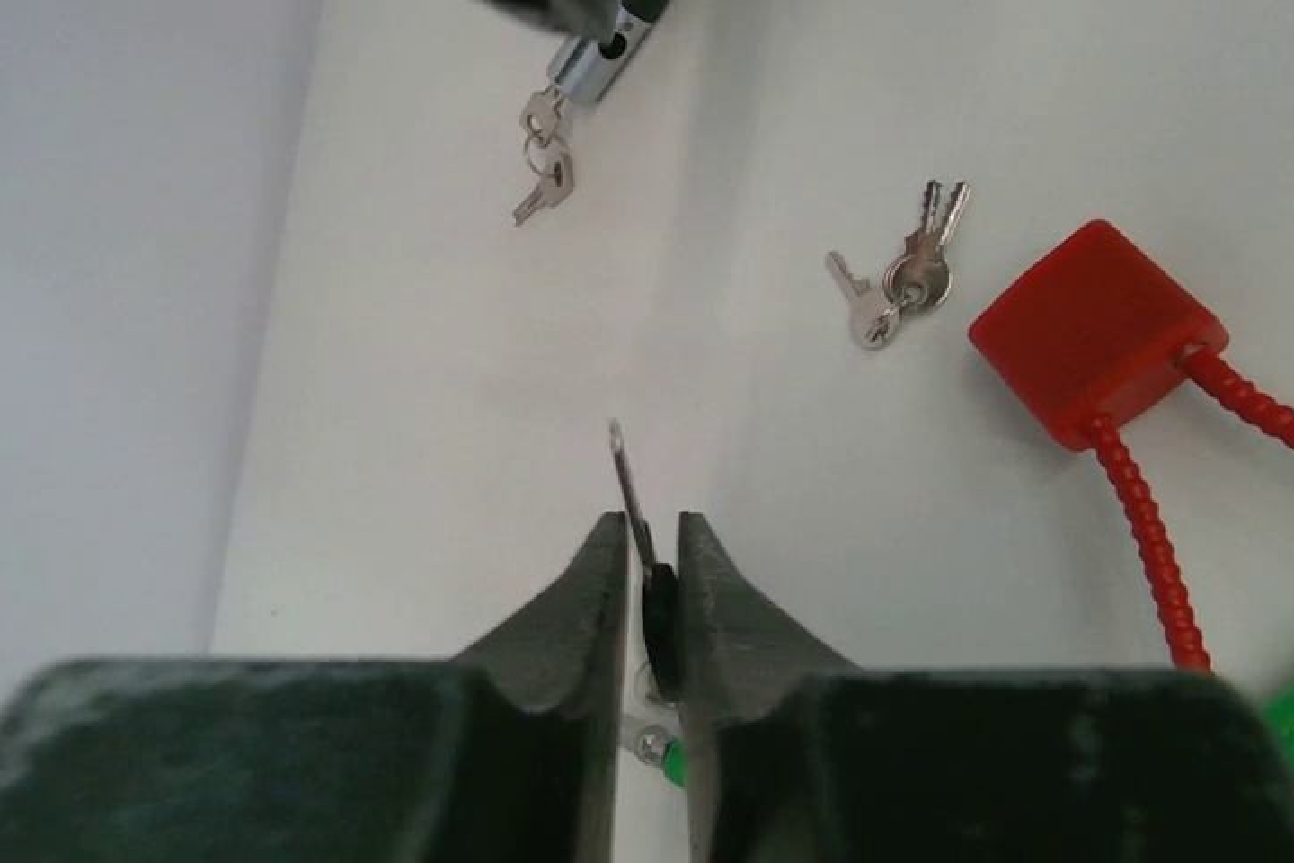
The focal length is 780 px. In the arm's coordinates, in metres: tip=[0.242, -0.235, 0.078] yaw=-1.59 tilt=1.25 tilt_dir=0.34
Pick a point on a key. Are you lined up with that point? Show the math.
Key: at (556, 184)
Going straight down, the gripper lands at: (850, 542)
Offset right in the image ≈ -0.123 m
Offset up in the image ≈ 0.148 m
Image right, in the arm's axes = (cos(yaw), sin(yaw)) = (cos(-1.59), sin(-1.59)) = (-0.019, -1.000)
Image up, in the arm's axes = (-sin(yaw), cos(yaw)) = (1.000, -0.019)
Move = offset right * image right + offset up * image up = -0.123 * (-0.019, -1.000) + 0.148 * (1.000, -0.019) = (0.150, 0.120) m
New position = tip + move = (0.242, -0.235) + (0.150, 0.120) = (0.392, -0.115) m
Distance to move = sqrt(0.150^2 + 0.120^2) = 0.192 m
Lined up (within 0.02 m)? 0.192 >= 0.02, so no
